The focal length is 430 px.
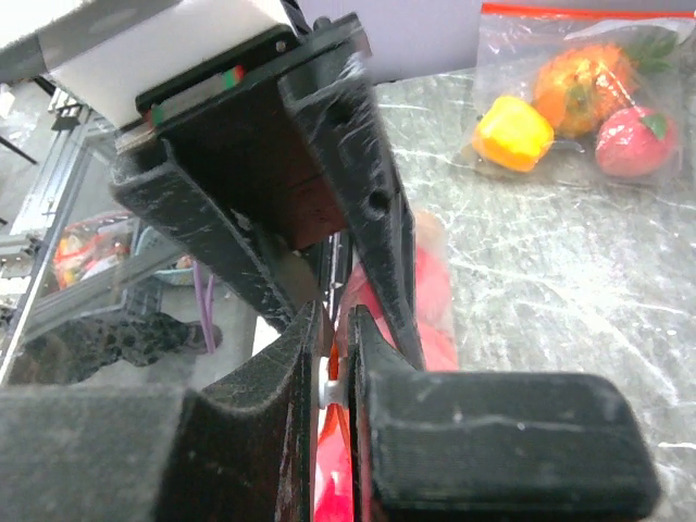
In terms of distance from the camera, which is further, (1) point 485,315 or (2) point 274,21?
(1) point 485,315

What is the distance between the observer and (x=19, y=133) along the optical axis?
7.685 feet

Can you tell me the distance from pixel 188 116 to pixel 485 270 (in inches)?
16.48

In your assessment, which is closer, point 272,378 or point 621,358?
point 272,378

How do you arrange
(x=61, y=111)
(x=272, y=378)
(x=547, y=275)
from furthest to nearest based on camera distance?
(x=61, y=111) > (x=547, y=275) > (x=272, y=378)

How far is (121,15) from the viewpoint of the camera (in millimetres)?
97

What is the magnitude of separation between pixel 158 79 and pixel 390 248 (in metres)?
0.085

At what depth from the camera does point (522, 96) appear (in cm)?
55.1

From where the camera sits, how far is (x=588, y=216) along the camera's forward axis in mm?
479

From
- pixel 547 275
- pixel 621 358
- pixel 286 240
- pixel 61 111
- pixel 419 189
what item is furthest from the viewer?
pixel 61 111

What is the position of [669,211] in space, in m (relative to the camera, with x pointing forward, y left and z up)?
(0.459, -0.340, 0.050)

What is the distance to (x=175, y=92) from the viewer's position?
0.118 metres

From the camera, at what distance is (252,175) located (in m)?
0.143

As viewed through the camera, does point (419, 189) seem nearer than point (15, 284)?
Yes

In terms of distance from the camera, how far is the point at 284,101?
0.120 metres

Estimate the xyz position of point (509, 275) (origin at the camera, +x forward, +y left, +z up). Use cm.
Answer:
(47.4, -17.0, -2.0)

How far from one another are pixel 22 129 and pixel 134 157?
2.936m

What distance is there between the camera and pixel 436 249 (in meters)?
0.510

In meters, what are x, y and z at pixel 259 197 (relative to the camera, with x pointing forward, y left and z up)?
(0.154, 0.035, 0.022)

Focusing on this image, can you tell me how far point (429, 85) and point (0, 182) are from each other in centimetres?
249.3

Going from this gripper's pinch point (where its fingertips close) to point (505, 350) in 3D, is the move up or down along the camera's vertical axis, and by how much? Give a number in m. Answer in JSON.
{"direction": "down", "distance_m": 0.079}

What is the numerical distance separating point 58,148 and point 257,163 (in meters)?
0.877

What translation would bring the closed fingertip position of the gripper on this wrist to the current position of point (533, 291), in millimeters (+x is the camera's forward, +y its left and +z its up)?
(309, -194, -20)

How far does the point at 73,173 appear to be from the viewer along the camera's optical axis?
76.9 cm

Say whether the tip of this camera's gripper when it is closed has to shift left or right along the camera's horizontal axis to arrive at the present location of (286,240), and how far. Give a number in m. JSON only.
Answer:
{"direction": "left", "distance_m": 0.027}

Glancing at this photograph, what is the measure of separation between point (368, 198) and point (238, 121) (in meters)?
0.045

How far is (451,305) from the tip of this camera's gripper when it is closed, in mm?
346
